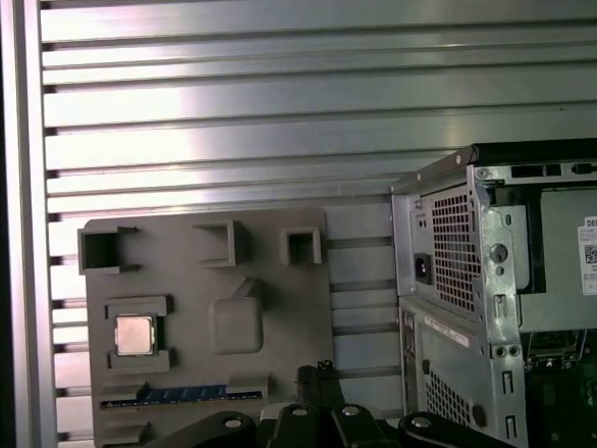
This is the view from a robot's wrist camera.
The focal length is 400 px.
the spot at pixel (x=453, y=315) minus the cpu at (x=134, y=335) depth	-72 mm
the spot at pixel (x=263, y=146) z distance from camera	376 mm
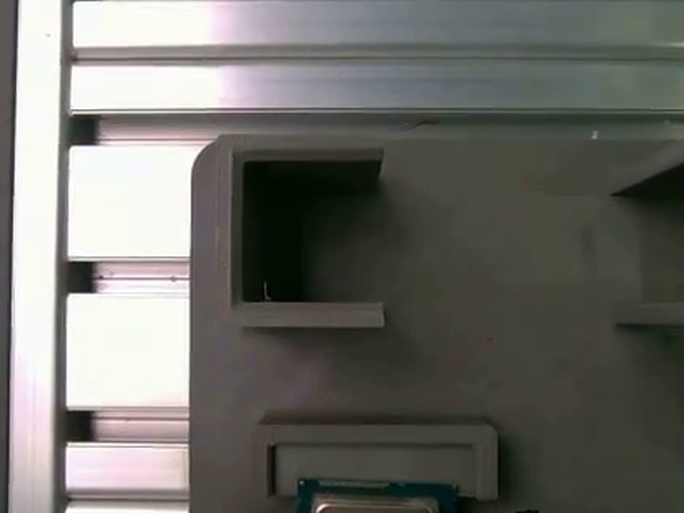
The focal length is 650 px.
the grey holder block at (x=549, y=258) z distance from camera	165 mm
